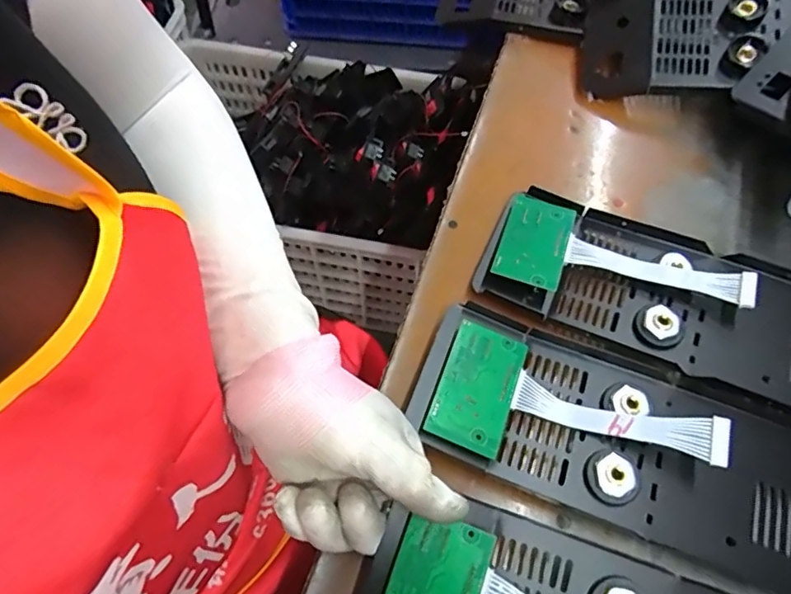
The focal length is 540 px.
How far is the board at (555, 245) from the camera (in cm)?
36.8
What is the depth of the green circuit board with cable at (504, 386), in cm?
31.3
